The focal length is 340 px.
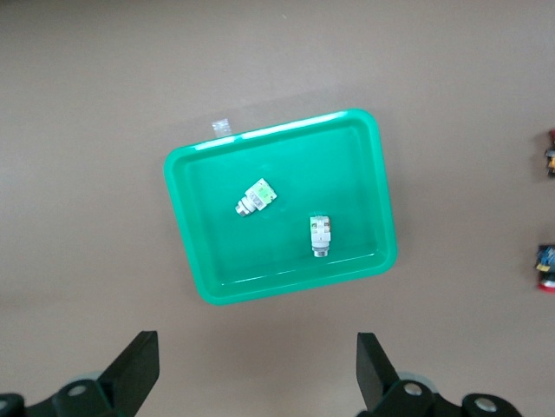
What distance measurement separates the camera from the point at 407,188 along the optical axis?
54.1cm

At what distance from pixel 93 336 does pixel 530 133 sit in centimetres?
81.8

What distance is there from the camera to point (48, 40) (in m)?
0.50

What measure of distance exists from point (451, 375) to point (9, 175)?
0.85m

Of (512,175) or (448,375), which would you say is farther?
(448,375)

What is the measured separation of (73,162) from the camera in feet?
1.77

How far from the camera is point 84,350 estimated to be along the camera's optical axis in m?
0.62

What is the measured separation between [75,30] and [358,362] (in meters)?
0.59

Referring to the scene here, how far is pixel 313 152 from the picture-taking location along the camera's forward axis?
1.741ft

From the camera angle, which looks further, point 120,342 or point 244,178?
point 120,342

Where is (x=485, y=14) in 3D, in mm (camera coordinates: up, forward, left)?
(286, 483, -297)

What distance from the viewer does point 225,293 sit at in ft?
1.85

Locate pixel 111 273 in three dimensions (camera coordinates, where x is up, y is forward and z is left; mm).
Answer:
(-106, 582, 294)

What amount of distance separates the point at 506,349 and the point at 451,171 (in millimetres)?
351

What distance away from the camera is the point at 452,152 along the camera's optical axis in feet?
1.73

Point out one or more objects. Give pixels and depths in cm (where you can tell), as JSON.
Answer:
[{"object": "small clear scrap", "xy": [220, 127]}, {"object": "green tray", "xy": [347, 165], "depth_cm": 53.4}]

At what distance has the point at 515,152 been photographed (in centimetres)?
52.6
